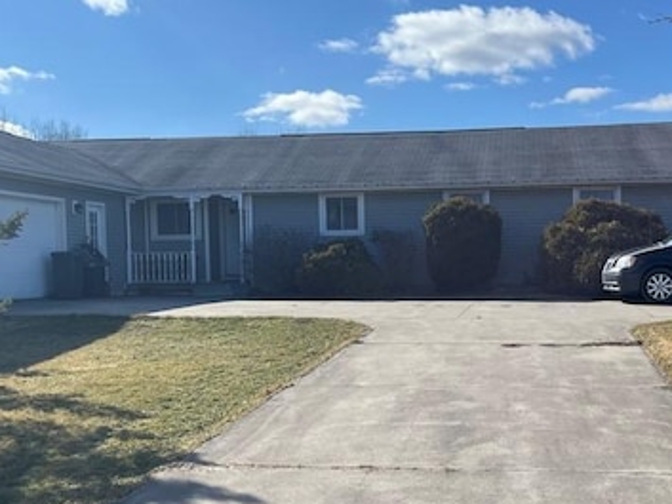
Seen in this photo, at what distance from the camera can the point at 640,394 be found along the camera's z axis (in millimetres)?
7031

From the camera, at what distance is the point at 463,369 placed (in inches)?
333

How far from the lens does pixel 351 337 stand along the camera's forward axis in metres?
11.0

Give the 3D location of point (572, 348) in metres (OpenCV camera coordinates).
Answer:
(2.84, 1.17, 9.55)

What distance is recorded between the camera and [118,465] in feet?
18.6

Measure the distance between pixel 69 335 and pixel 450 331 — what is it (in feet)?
18.9

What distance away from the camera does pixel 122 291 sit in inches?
856

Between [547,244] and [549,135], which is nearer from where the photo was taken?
[547,244]

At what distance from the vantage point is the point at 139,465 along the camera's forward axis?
567 centimetres

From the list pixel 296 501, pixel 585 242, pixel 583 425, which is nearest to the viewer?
pixel 296 501

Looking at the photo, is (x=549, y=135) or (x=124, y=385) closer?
(x=124, y=385)

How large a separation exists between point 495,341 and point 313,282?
9.10 meters

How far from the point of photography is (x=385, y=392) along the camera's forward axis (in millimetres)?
7556

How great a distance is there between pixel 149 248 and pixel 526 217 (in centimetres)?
1044

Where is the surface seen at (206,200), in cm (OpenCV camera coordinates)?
(-354, -140, 2330)

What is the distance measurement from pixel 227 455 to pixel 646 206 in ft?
55.3

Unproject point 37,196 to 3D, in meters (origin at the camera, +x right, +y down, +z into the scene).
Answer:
(-6.49, -1.18, 18.83)

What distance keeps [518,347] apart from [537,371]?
1610 mm

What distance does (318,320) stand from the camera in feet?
42.4

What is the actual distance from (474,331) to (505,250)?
33.0ft

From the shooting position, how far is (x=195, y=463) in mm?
5696

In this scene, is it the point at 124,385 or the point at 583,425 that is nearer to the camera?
the point at 583,425

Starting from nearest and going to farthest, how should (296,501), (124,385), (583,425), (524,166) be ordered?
(296,501) < (583,425) < (124,385) < (524,166)
